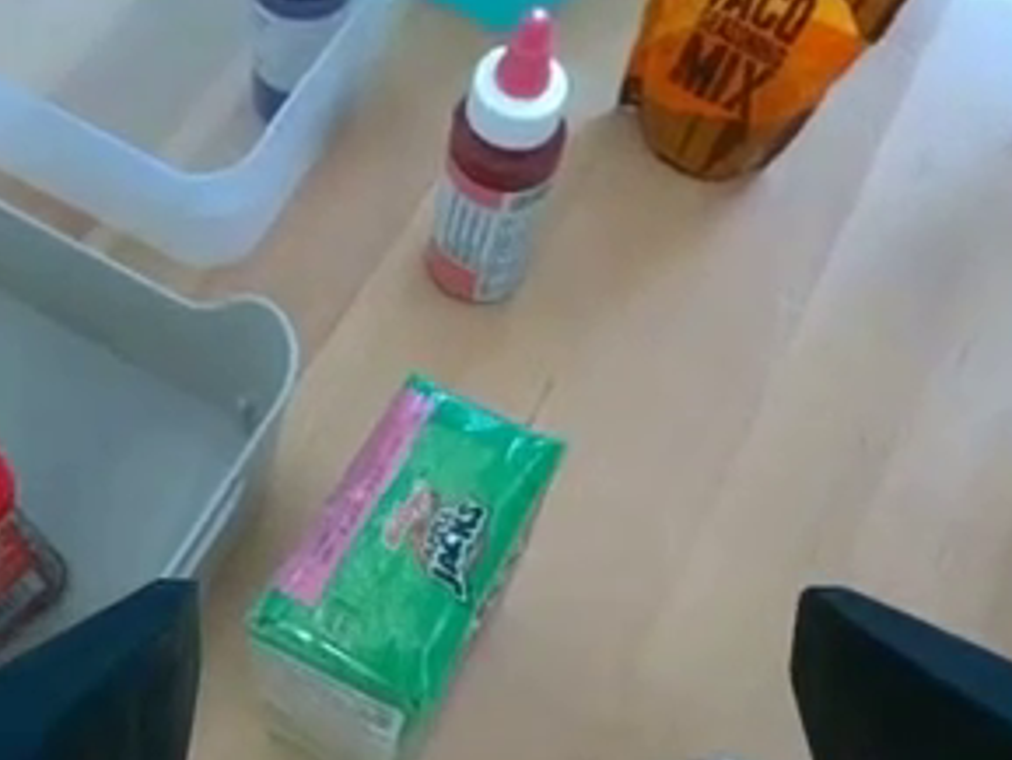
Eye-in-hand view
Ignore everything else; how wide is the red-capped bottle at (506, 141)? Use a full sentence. The span of the red-capped bottle at (506, 141) from edge to edge is 1.3 inches.
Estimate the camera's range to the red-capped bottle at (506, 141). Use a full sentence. From the lens, the red-capped bottle at (506, 141) is about 12.8 inches away.
